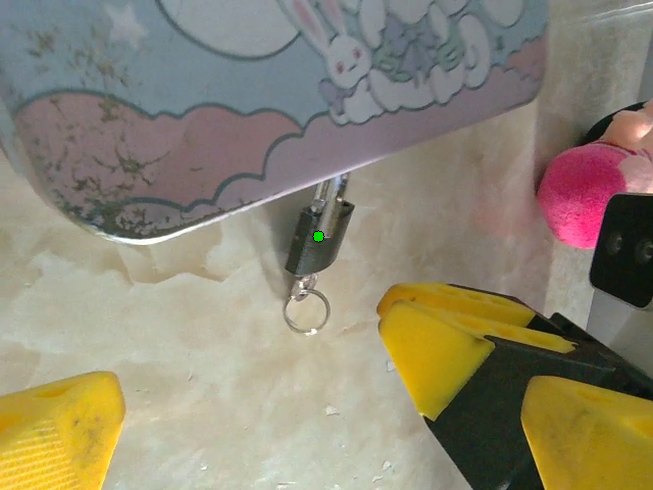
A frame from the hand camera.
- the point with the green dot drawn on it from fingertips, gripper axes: 2 mm to the left / 5 mm up / 77 mm forward
